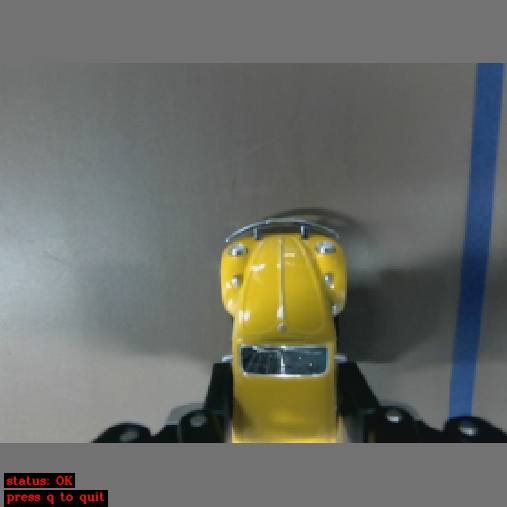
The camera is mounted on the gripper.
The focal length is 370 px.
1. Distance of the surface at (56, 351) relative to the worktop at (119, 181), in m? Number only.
0.089
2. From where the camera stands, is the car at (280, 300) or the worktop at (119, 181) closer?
car
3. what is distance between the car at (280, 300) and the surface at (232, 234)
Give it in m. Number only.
0.044
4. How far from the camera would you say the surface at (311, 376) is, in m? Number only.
0.122
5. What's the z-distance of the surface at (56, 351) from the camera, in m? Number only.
0.176
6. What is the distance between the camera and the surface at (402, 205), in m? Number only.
0.151
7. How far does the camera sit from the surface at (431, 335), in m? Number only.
0.161
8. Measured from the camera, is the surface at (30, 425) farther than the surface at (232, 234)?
Yes
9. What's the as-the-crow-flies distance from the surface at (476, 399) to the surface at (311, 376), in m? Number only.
0.096
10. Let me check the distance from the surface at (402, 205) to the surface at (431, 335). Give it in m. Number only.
0.059
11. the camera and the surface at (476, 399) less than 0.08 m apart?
No
